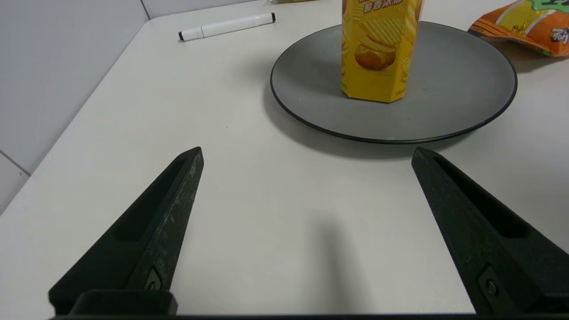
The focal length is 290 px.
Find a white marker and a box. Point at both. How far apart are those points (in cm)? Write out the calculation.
White marker: pixel (226, 27), depth ≈ 45.1 cm
Box: pixel (378, 49), depth ≈ 23.1 cm
Difference in the image plane ≈ 20.3 cm
Depth difference = 45.1 - 23.1 = 22.0 cm
Total distance = sqrt(difference in the image plane^2 + depth difference^2) = sqrt(20.3^2 + 22.0^2) = 29.9 cm
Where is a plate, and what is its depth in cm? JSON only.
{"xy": [462, 89], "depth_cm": 26.5}
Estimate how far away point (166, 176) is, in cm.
9.8
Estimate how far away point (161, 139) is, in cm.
29.0
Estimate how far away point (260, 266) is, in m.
0.18
